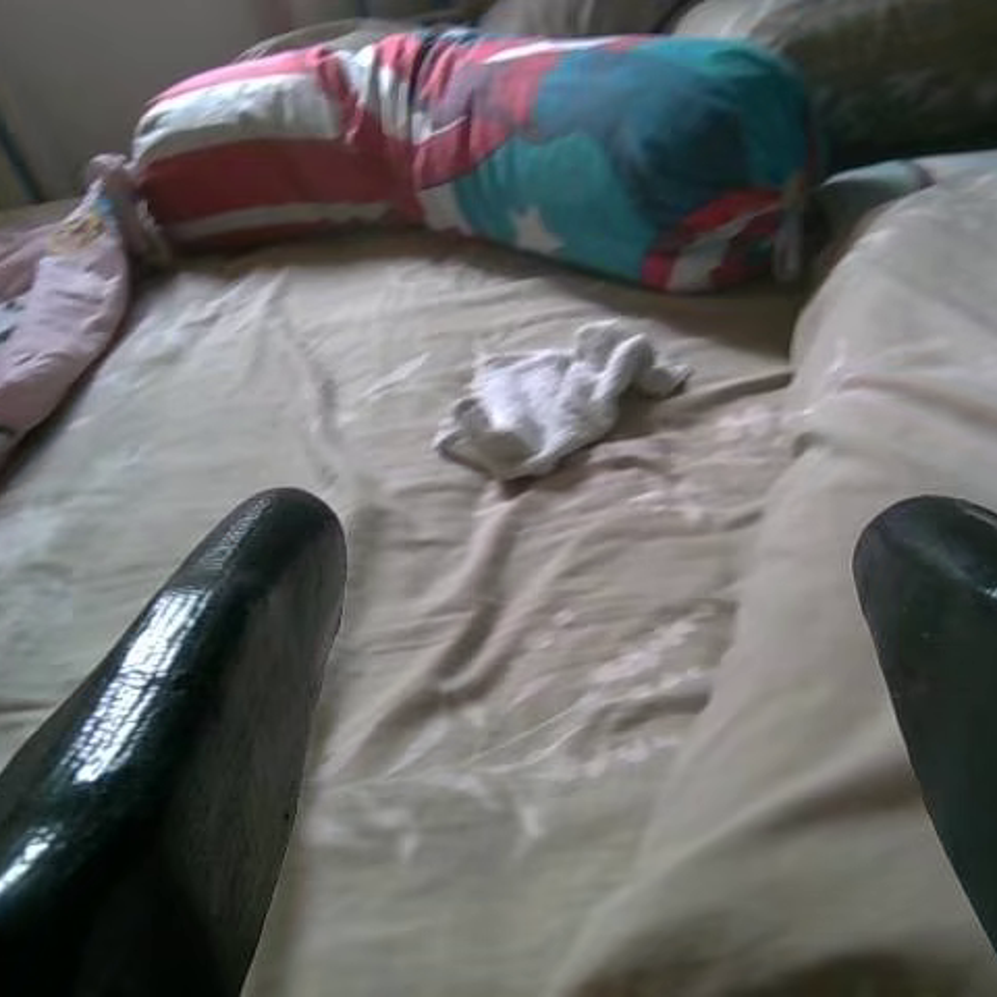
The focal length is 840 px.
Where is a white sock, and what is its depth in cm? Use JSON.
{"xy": [549, 406], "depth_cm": 61.8}
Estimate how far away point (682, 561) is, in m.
0.497
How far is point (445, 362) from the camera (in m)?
0.726
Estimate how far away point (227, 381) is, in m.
0.773
